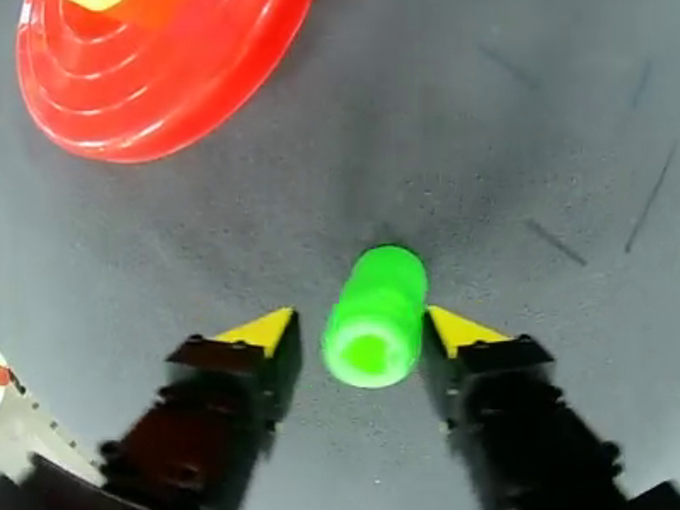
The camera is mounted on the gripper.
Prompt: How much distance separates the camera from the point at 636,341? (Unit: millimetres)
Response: about 132 mm

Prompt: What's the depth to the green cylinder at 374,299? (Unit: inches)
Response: about 3.6 in

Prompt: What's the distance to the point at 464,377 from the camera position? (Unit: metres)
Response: about 0.074 m

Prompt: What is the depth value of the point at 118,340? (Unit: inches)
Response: about 6.7 in

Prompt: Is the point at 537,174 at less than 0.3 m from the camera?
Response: yes

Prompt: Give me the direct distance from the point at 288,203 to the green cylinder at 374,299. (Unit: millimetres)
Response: about 59 mm

